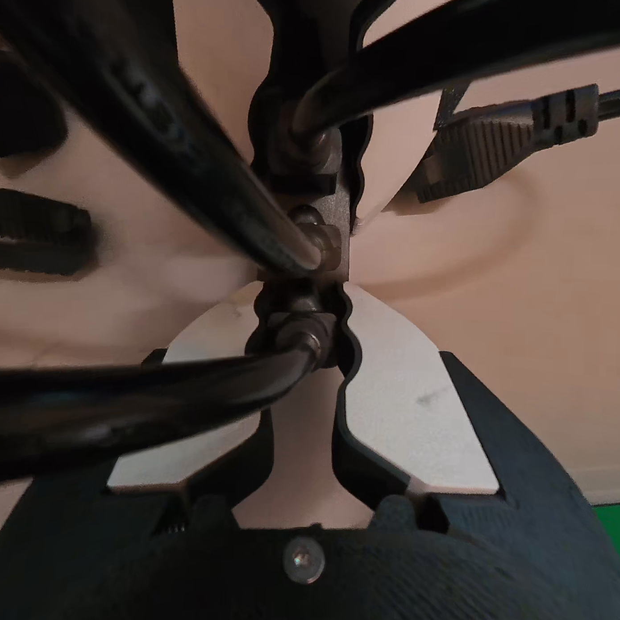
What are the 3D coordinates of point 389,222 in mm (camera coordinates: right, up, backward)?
(38, 42, -173)

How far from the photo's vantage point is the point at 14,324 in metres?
0.168

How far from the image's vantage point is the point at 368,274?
176mm

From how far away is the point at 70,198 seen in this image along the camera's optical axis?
16.2 centimetres

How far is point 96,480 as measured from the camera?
0.207 feet

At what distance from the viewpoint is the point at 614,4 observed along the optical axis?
3.1cm

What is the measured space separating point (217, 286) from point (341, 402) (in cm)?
11.1

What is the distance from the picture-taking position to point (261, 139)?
127 mm

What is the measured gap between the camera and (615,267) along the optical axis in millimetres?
183

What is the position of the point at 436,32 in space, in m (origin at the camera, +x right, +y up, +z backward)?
(0.015, 0.033, -0.043)

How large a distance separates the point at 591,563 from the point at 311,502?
156 mm

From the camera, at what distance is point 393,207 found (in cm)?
17.2

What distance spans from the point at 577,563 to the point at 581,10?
0.070 metres

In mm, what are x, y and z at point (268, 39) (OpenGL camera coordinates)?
(-11, 74, -98)

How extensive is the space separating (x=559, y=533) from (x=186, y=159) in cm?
7.5

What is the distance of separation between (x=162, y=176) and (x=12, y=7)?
0.015m

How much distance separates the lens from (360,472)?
72mm

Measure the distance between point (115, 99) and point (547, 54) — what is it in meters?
0.042
